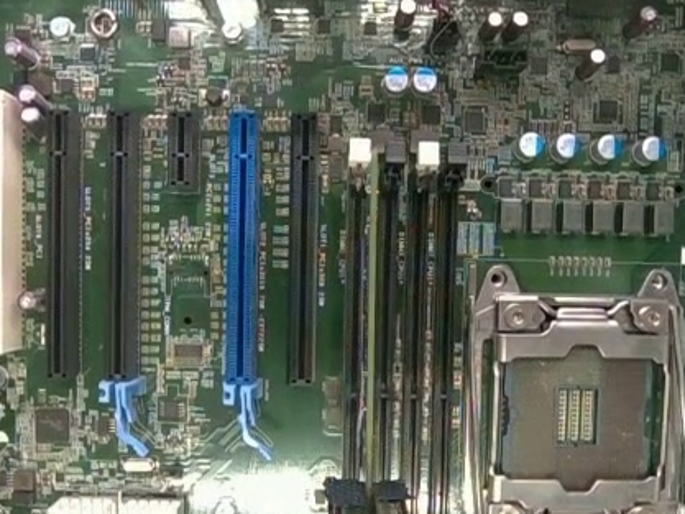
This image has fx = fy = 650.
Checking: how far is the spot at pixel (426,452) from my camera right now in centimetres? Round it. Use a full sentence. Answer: The picture puts the spot at pixel (426,452) at a depth of 22 cm.
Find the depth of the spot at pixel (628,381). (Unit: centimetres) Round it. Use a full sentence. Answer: From the viewpoint of this photo, the spot at pixel (628,381) is 22 cm away.
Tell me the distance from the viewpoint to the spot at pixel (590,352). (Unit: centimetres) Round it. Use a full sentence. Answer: The estimated depth of the spot at pixel (590,352) from the camera is 22 cm.
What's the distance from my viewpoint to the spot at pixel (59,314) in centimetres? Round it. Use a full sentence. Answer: The camera is separated from the spot at pixel (59,314) by 22 cm.
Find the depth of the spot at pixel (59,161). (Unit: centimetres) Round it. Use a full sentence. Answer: The distance from the camera to the spot at pixel (59,161) is 22 cm.
